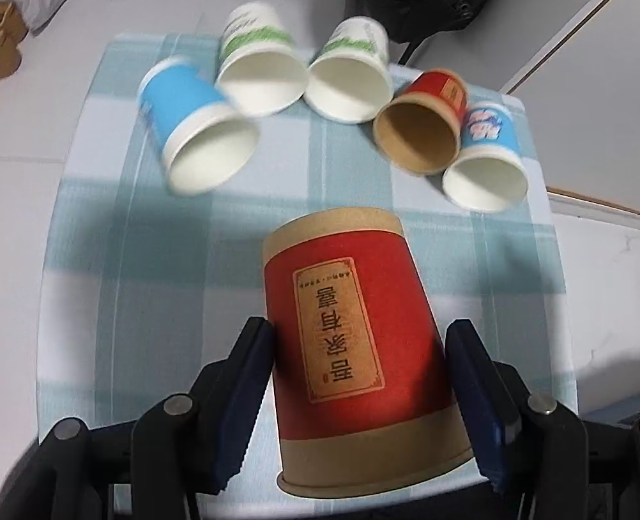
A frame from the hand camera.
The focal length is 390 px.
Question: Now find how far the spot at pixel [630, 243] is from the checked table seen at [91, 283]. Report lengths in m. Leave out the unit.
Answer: 1.403

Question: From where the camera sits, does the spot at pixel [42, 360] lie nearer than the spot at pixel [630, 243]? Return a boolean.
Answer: true

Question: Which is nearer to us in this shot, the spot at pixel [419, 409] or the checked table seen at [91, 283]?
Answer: spot at pixel [419, 409]

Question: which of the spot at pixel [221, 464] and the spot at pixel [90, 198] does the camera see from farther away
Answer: spot at pixel [90, 198]

